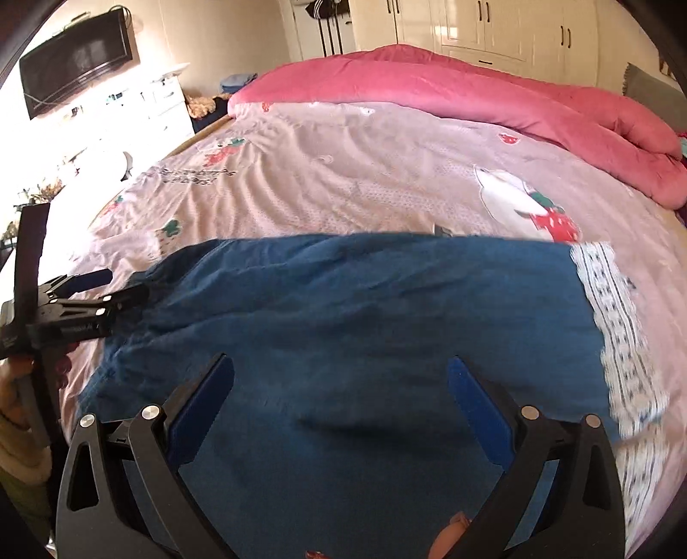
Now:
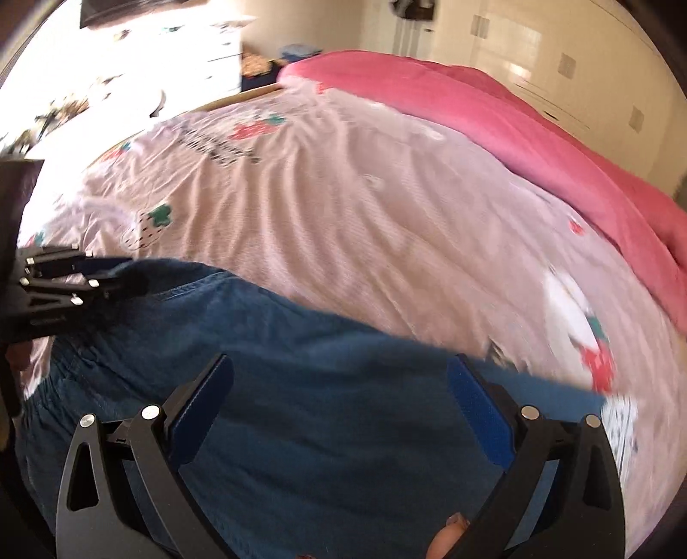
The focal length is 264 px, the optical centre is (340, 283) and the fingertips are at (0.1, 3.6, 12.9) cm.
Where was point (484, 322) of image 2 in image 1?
[430, 216]
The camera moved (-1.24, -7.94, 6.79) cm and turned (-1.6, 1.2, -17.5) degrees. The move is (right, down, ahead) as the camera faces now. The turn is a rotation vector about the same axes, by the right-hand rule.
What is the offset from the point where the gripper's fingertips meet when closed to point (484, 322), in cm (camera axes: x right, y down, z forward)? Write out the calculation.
Same point in image 1: (430, 216)
Lens distortion: too large to triangulate
Estimated depth ≈ 19.1 cm
Right of the camera ≈ 11.8 cm
Down from the camera ≈ 3.2 cm
Offset = (right, down, depth) - fingertips = (11.8, 3.2, 19.1) - (0.1, 3.6, 12.9) = (11.7, -0.4, 6.2) cm
If I closed now, would that point be between the fingertips? no
